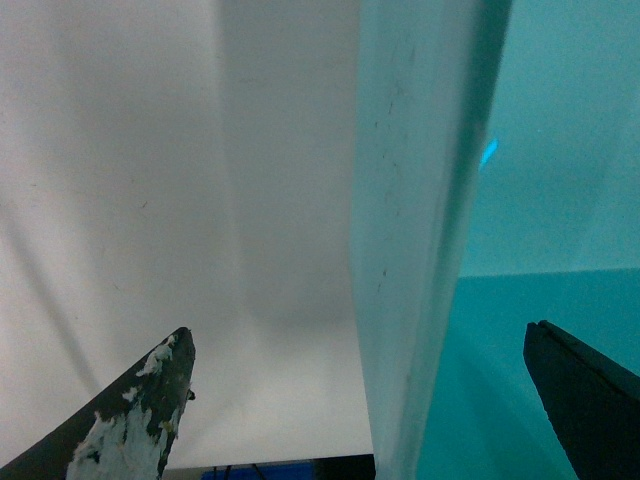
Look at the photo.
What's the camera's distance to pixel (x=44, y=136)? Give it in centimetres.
The depth is 13.0 cm.
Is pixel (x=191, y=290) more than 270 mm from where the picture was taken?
No.
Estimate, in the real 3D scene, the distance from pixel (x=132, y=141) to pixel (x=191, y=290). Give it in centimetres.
6.1 cm or so.
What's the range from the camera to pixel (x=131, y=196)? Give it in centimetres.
Somewhere near 14.2 cm.
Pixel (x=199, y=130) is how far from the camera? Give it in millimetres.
It's about 134 mm away.
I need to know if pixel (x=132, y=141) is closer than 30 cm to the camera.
Yes.
